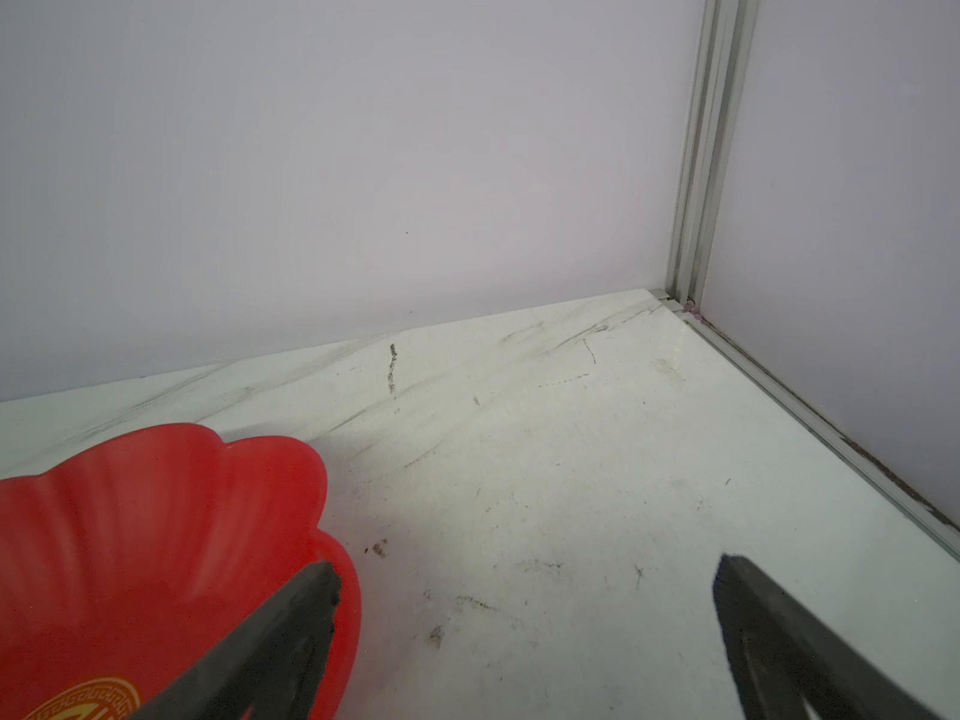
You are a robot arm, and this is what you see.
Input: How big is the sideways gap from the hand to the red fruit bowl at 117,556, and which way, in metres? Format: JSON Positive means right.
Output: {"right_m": -0.208}
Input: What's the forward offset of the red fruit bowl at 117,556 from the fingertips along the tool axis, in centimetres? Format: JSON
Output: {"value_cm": 8.2}
